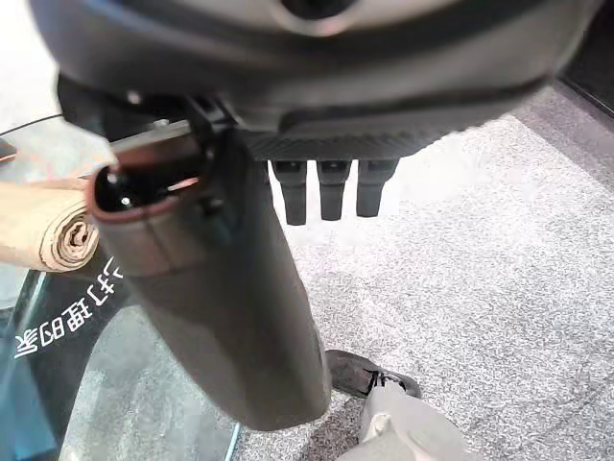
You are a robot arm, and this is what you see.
Q1. What's the distance to pixel column 385, row 250 from the camera position? Reply in plain English.
A1. Looks like 62.5 centimetres.

Q2. What's the distance to pixel column 325, row 213 from the camera position? Reply in plain English.
A2. Looks like 15.3 centimetres.

Q3. What's the distance to pixel column 376, row 140 from the camera position? Reply in plain English.
A3. Looks like 7.1 centimetres.

Q4. What's the distance to pixel column 283, row 158 from the camera position? Reply in plain English.
A4. Looks like 7.7 centimetres.

Q5. What's the distance to pixel column 506, row 283 from the camera position? Reply in plain English.
A5. Looks like 56.9 centimetres.

